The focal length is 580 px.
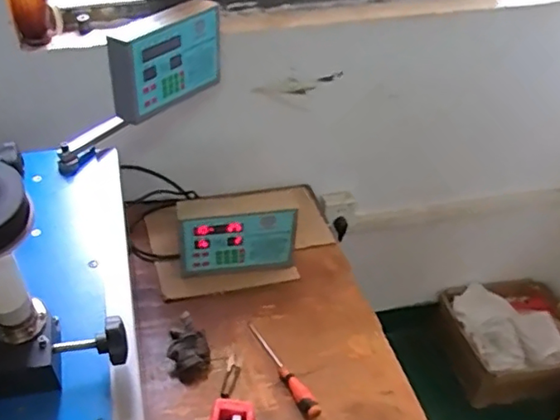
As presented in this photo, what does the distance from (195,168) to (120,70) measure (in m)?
0.366

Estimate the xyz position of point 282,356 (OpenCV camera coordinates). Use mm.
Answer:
(2, 257, 1005)

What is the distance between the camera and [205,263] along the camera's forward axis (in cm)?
113.4

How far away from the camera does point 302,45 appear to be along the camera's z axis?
1239 mm

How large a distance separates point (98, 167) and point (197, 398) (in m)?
0.449

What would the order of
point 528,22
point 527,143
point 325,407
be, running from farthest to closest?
point 527,143
point 528,22
point 325,407

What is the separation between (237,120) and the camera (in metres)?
1.260

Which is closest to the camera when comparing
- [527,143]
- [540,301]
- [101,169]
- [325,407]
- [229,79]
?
[325,407]

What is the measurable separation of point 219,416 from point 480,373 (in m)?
1.057

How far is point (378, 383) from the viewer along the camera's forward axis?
3.183 ft

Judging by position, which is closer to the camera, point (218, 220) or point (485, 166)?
point (218, 220)

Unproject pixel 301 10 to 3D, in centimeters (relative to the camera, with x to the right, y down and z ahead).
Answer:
(3.3, -40.0, 124.9)

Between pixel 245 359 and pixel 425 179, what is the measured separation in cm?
75.5

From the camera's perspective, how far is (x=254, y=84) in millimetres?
1212

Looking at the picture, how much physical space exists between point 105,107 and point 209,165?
26.1 centimetres

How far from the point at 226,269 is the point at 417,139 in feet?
1.989

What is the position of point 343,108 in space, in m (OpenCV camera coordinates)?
(0.129, -0.220, 1.354)

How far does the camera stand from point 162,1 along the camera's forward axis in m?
1.198

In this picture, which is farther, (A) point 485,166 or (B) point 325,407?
(A) point 485,166

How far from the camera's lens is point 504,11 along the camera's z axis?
1332 millimetres

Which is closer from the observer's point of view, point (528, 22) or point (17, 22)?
point (17, 22)

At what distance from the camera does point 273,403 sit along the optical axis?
947 mm

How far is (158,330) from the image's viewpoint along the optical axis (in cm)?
105.9
